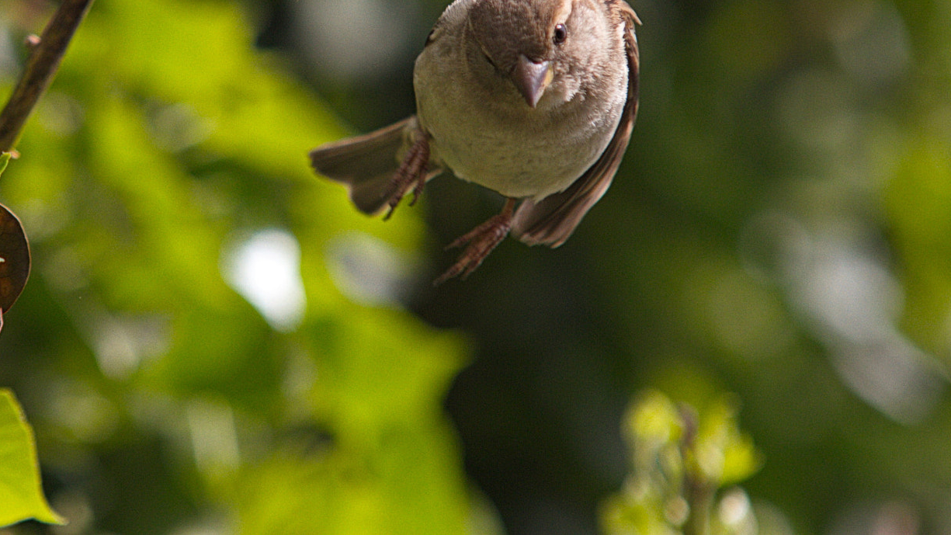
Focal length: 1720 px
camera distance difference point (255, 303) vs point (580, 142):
0.185 metres
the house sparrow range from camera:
0.518 metres
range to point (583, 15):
0.558 metres
